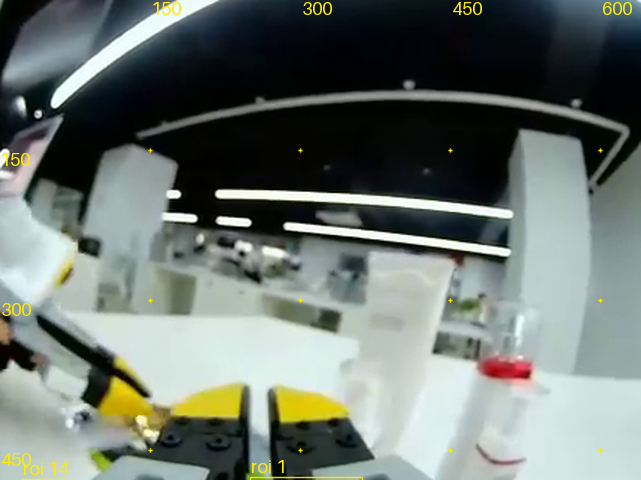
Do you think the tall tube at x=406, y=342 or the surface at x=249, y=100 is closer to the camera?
The tall tube at x=406, y=342
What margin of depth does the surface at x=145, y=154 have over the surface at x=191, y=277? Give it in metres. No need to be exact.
1.1 m
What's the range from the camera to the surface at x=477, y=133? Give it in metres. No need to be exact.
2.9 m
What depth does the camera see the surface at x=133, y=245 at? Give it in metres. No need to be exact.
3.8 m
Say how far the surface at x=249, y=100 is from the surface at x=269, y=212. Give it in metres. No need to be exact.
2.0 m
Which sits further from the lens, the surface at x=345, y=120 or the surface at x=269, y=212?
The surface at x=269, y=212
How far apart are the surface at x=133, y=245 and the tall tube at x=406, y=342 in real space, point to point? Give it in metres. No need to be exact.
4.6 m
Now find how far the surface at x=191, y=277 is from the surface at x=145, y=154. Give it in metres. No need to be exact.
2.5 m
